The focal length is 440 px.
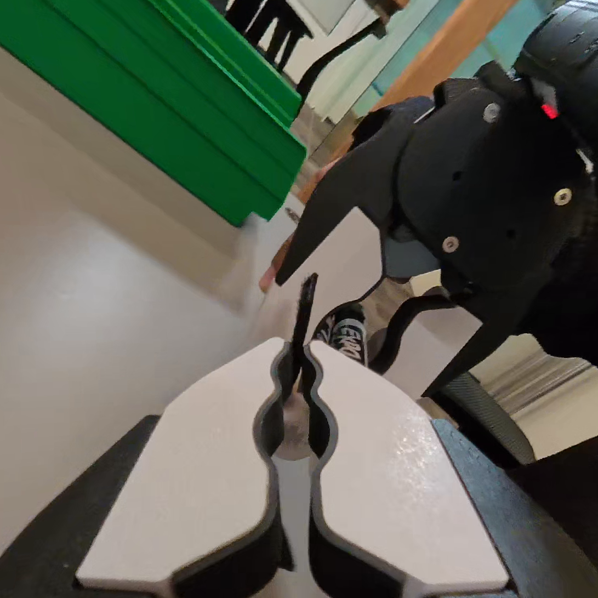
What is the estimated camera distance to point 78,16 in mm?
367

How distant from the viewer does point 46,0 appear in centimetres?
36.2

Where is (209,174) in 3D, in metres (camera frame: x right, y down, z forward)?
(-0.082, -0.106, 0.431)

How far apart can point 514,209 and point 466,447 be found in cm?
11.3

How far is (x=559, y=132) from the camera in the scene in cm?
16.5

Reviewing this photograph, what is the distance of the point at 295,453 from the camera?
15.9cm

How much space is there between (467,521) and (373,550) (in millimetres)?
17

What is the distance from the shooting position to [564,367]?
9.084ft

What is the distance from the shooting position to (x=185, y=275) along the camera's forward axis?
0.338 m

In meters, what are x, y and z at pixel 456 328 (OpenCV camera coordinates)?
(0.065, 0.014, 0.182)

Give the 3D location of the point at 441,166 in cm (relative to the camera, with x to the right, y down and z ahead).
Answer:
(4.9, -4.3, 16.4)

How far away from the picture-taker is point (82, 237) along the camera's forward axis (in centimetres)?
28.8

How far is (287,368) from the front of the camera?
0.405 feet

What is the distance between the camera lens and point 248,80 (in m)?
0.573
